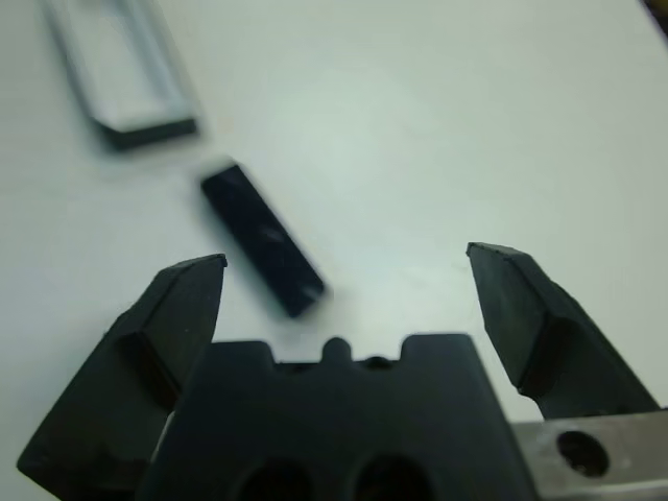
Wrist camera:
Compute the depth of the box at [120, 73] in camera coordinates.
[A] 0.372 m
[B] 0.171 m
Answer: [B] 0.171 m
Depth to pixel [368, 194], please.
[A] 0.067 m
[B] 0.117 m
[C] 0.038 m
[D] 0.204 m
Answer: [D] 0.204 m
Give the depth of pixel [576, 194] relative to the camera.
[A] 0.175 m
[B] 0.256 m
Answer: [B] 0.256 m
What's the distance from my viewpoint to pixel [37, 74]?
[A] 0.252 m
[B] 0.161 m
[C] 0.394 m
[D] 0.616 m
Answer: [B] 0.161 m
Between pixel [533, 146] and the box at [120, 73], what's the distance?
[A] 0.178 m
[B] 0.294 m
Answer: [B] 0.294 m
